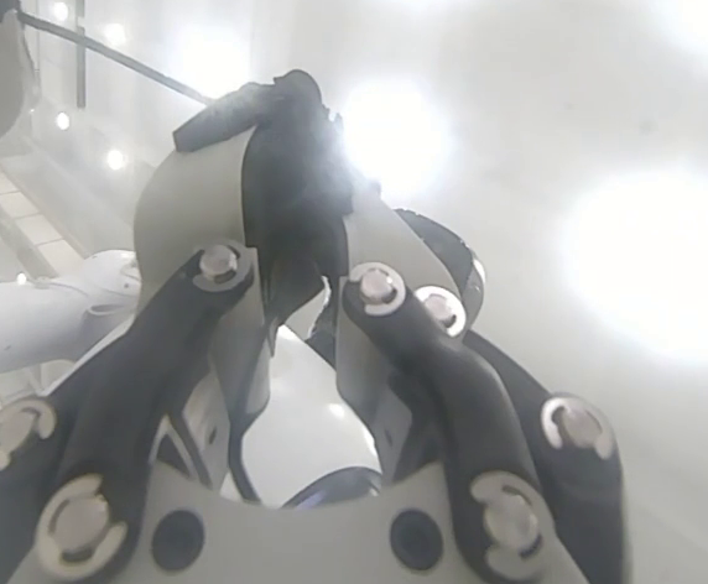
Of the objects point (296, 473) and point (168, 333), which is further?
point (296, 473)

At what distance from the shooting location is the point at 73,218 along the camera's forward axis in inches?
244.36

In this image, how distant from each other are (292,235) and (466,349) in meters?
0.045

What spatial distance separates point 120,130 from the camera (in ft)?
18.139

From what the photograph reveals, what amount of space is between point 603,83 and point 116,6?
484.5cm

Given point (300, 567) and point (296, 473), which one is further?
point (296, 473)

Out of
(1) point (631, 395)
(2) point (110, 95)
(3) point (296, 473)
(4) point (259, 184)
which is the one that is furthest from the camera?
(2) point (110, 95)

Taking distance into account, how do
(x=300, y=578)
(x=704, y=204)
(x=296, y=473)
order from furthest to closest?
(x=704, y=204)
(x=296, y=473)
(x=300, y=578)

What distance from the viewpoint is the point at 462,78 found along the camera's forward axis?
3806mm

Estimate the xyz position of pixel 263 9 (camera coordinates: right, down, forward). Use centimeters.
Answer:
(-80.3, -248.7, 432.9)

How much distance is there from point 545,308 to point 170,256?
4403 mm

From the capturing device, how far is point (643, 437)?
432.8 centimetres

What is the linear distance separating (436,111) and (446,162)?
0.394 metres

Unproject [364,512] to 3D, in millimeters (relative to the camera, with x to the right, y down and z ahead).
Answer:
(1, 24, 75)

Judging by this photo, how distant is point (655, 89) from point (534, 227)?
118.9 centimetres

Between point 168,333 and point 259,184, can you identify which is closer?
point 168,333

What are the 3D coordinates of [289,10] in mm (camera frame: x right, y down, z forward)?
(-556, -2406, 4222)

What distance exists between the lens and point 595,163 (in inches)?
145.27

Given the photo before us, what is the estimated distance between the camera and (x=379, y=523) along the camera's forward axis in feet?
0.246

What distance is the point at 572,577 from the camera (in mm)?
74

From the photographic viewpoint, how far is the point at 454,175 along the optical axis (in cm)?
413.8

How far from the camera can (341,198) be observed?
11.4 centimetres
